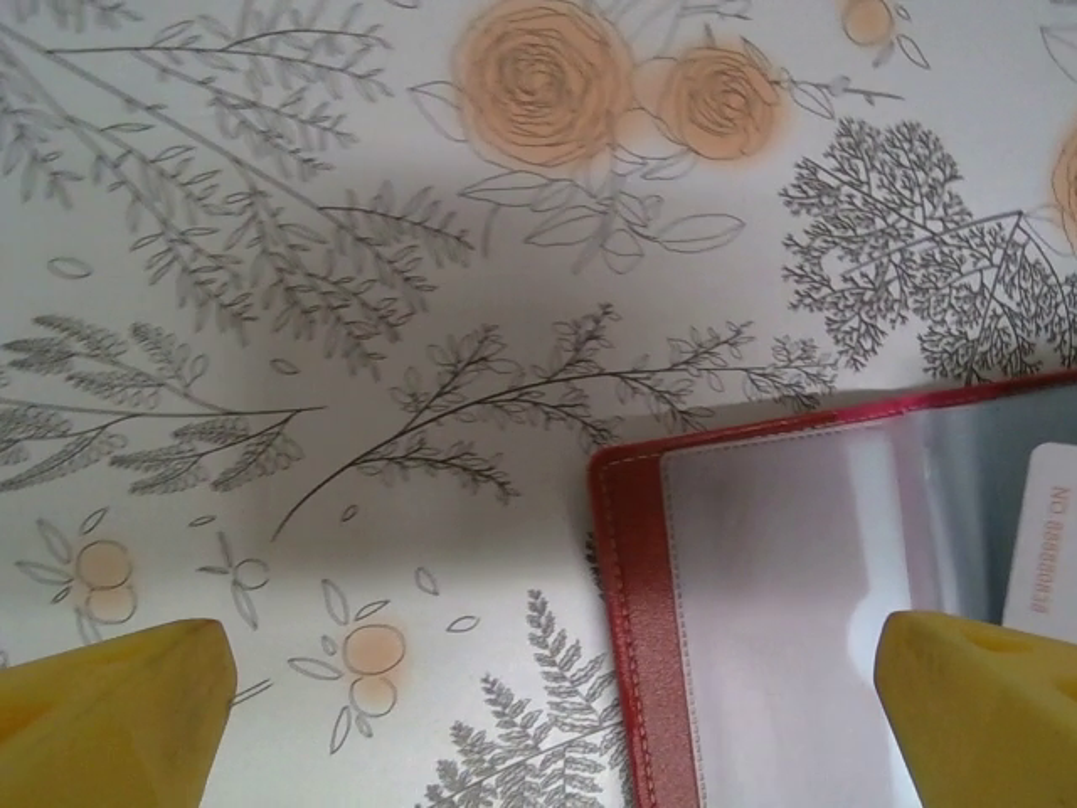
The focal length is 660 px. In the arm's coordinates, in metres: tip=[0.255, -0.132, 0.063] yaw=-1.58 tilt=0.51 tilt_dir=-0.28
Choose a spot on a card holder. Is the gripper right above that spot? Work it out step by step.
Card holder: at (636, 640)
Going straight down, the gripper lands at: (521, 571)
Error right in the picture ≈ 0.024 m
Error up in the picture ≈ -0.016 m
Picture right, in the arm's axes = (cos(yaw), sin(yaw)) = (cos(-1.58), sin(-1.58)) = (-0.009, -1.000)
Picture up, in the arm's axes = (-sin(yaw), cos(yaw)) = (1.000, -0.009)
Move = error right * picture right + error up * picture up = 0.024 * (-0.009, -1.000) + (-0.016) * (1.000, -0.009) = (-0.016, -0.024) m
Target = tip + move = (0.255, -0.132) + (-0.016, -0.024) = (0.239, -0.156) m
Distance to move = sqrt((-0.016)^2 + (-0.024)^2) = 0.029 m
Lined up (within 0.02 m)? 0.029 >= 0.02, so no
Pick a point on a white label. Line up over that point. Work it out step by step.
White label: at (1044, 539)
Going straight down, the gripper lands at: (521, 571)
Error right in the picture ≈ 0.106 m
Error up in the picture ≈ 0.006 m
Picture right, in the arm's axes = (cos(yaw), sin(yaw)) = (cos(-1.58), sin(-1.58)) = (-0.009, -1.000)
Picture up, in the arm's axes = (-sin(yaw), cos(yaw)) = (1.000, -0.009)
Move = error right * picture right + error up * picture up = 0.106 * (-0.009, -1.000) + 0.006 * (1.000, -0.009) = (0.005, -0.106) m
Target = tip + move = (0.255, -0.132) + (0.005, -0.106) = (0.260, -0.238) m
Distance to move = sqrt(0.005^2 + (-0.106)^2) = 0.106 m
Lined up to begin with (within 0.02 m)? 0.106 >= 0.02, so no
